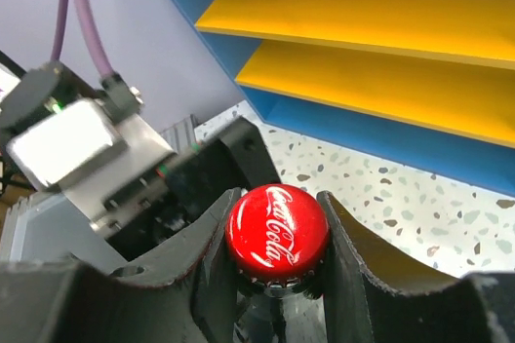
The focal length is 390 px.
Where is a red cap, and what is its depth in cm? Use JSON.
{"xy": [277, 232], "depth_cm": 9.7}
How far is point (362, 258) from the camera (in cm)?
8.1
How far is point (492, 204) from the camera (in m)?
0.548
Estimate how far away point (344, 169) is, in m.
0.682
